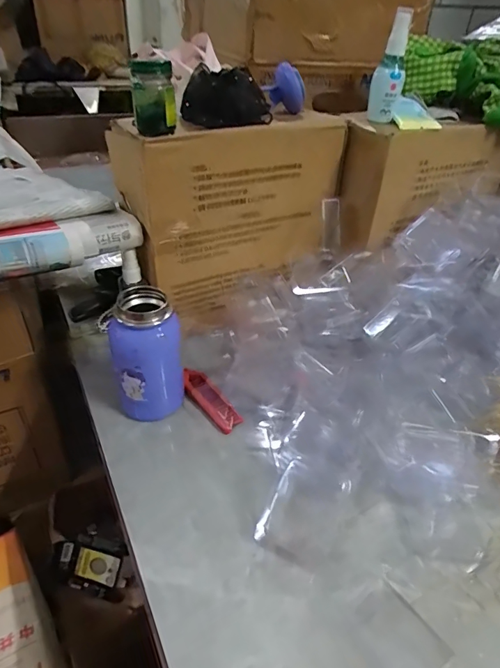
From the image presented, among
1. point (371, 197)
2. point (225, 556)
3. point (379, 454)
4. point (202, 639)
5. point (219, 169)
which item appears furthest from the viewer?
point (371, 197)

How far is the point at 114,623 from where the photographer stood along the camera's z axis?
25.94 inches

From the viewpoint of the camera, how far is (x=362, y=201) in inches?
23.75

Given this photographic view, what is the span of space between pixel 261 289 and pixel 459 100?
406mm

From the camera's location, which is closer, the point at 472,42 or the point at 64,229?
the point at 64,229

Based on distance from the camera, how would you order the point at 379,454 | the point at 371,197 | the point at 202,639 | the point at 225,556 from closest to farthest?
the point at 202,639 < the point at 225,556 < the point at 379,454 < the point at 371,197

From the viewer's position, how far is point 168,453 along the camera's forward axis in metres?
0.468

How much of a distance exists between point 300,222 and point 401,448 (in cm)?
33.3

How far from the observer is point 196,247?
557mm

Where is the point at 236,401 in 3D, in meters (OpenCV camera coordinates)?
(-0.016, 0.077, 0.497)

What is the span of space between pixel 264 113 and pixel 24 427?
1.846 ft

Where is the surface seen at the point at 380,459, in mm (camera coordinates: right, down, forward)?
(138, 133, 457)

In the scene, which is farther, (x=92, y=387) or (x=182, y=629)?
(x=92, y=387)

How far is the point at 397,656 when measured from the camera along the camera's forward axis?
321mm

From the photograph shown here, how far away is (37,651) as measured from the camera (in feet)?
1.774

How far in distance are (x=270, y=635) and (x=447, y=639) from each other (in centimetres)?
13.6

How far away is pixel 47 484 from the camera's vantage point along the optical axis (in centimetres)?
74.1

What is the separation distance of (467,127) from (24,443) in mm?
801

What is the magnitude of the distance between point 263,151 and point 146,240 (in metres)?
0.182

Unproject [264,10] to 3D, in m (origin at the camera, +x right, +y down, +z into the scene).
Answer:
(0.023, -0.501, 0.671)

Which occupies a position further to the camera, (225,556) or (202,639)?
(225,556)

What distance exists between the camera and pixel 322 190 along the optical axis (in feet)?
1.977

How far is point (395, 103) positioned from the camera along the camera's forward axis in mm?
560
